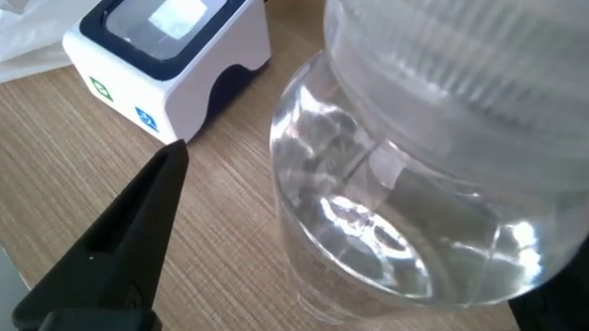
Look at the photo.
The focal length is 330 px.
Input: I need to know: is point (x=95, y=317) over 0.029m from the camera?
Output: yes
Input: I need to know: is point (x=134, y=329) over 0.1m from the camera?
Output: no
Input: I need to know: is point (x=128, y=263) over 0.1m from the camera?
Output: no
